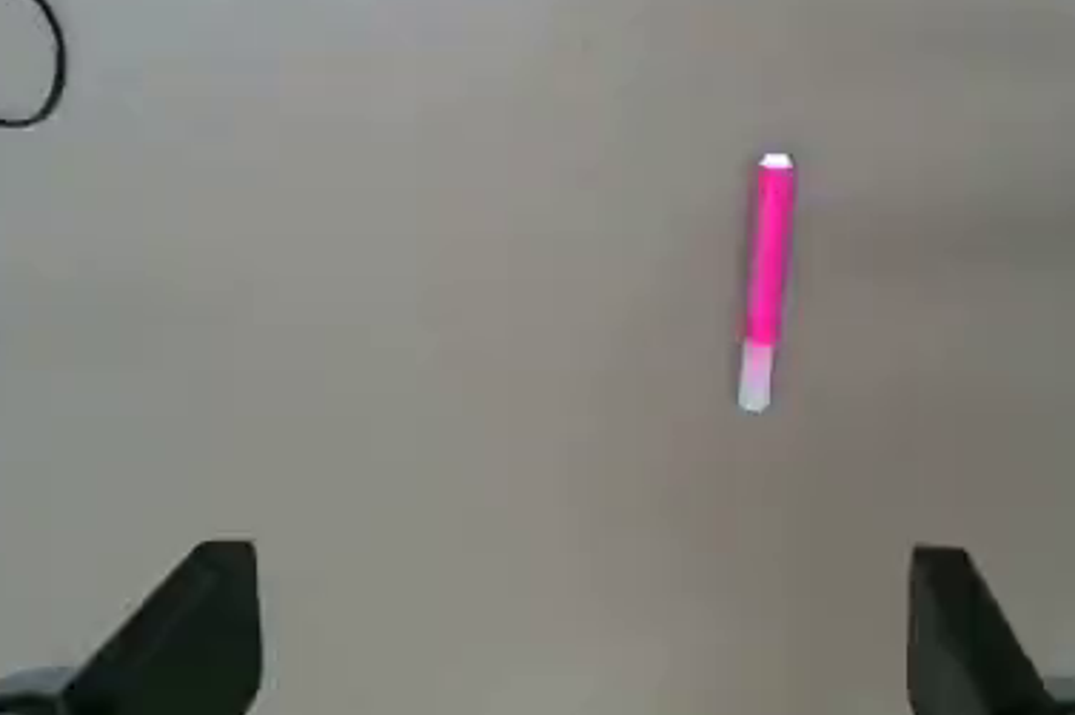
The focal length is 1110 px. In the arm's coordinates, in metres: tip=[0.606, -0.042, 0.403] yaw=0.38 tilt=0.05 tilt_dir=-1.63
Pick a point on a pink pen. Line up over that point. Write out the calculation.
Pink pen: at (774, 200)
Going straight down, the gripper lands at: (665, 163)
Gap right in the picture ≈ 0.053 m
Gap up in the picture ≈ -0.017 m
Picture right, in the arm's axes = (cos(yaw), sin(yaw)) = (cos(0.38), sin(0.38)) = (0.929, 0.371)
Picture up, in the arm's axes = (-sin(yaw), cos(yaw)) = (-0.371, 0.929)
Move = gap right * picture right + gap up * picture up = 0.053 * (0.929, 0.371) + (-0.017) * (-0.371, 0.929) = (0.056, 0.004) m
Goal = tip + move = (0.606, -0.042) + (0.056, 0.004) = (0.662, -0.038) m
Distance to move = sqrt(0.056^2 + 0.004^2) = 0.056 m
Lined up to begin with (within 0.02 m)? 0.056 >= 0.02, so no
